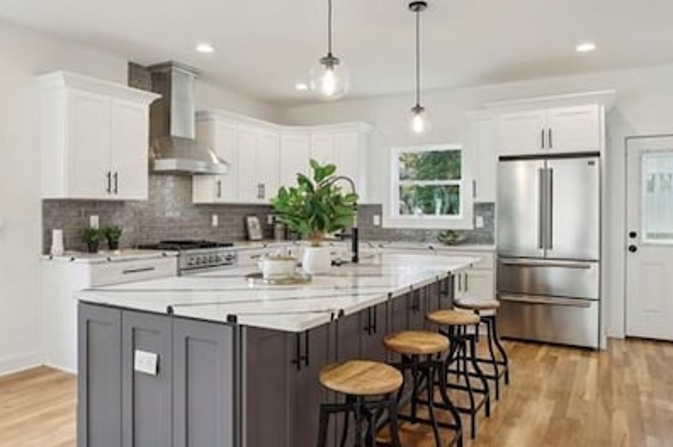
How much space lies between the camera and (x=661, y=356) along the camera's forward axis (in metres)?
4.83

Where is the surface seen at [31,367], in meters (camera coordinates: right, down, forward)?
(-2.42, 1.14, 4.15)

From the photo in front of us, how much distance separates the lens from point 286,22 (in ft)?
13.1

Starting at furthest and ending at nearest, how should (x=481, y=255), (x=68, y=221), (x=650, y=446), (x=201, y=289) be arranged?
(x=481, y=255) → (x=68, y=221) → (x=650, y=446) → (x=201, y=289)

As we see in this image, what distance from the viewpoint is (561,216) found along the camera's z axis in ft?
16.8

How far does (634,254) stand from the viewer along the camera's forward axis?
539 cm

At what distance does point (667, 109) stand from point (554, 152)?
1139mm

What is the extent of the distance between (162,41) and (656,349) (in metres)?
5.22

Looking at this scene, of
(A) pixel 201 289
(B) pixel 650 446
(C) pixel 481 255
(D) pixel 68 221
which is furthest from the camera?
(C) pixel 481 255

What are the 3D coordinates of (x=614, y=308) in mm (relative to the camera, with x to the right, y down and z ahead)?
(2782, 847, 5490)

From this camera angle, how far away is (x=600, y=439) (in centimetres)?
306

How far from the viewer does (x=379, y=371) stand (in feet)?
7.39

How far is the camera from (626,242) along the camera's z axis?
5410 millimetres

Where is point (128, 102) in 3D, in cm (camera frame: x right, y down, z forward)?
(-184, -107, 460)

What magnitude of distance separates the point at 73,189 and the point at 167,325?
2.60 meters

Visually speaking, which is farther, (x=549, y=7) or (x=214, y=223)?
(x=214, y=223)

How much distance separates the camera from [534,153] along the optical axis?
17.4 ft

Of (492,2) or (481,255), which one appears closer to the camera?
(492,2)

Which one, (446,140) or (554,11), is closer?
(554,11)

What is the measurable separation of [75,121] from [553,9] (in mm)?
3673

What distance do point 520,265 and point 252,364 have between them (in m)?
3.97

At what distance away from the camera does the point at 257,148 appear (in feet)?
20.7

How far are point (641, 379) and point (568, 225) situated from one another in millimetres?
1512
